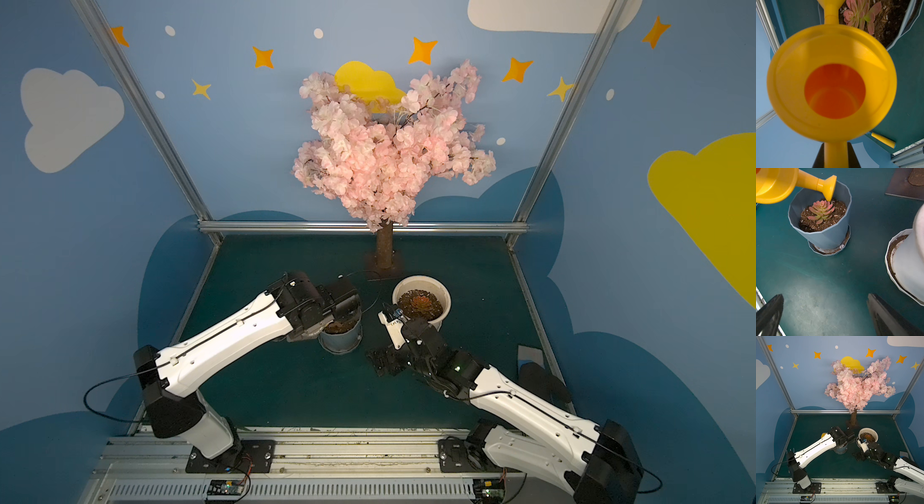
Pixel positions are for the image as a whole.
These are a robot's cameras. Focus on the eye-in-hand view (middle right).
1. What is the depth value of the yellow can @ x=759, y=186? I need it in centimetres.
about 10.1 centimetres
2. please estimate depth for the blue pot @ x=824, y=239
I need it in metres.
about 0.199 metres
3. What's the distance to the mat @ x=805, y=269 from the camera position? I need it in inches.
about 10.9 inches
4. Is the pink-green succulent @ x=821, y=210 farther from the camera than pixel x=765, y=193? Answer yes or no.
yes
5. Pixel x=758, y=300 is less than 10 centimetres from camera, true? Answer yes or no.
no
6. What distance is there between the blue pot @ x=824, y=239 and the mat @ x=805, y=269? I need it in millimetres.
about 131 millimetres
